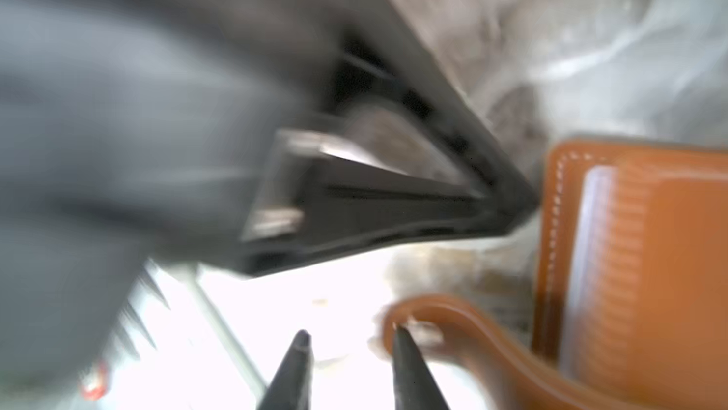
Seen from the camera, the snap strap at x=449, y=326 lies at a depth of 0.100m.
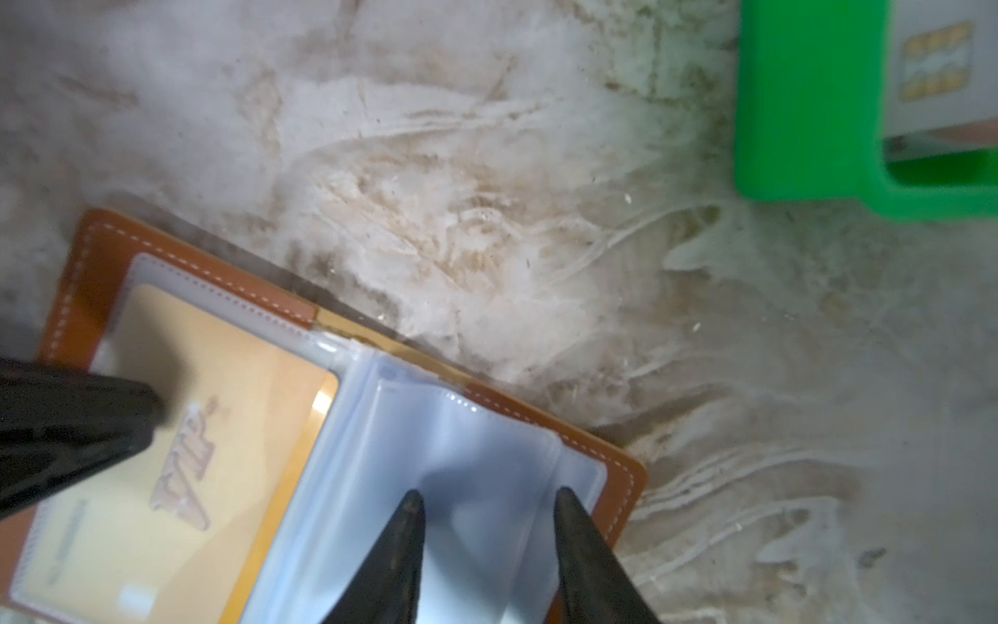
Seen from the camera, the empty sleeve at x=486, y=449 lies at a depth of 0.093m.
